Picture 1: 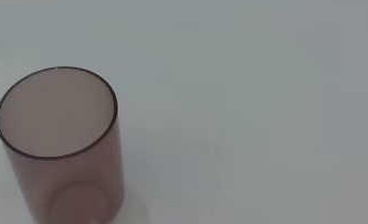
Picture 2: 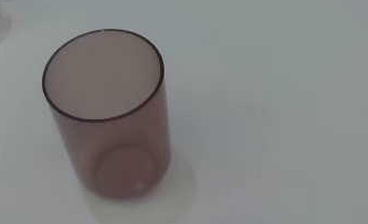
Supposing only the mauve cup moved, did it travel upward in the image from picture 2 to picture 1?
no
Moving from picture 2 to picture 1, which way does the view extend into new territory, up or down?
up
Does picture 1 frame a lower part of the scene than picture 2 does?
no
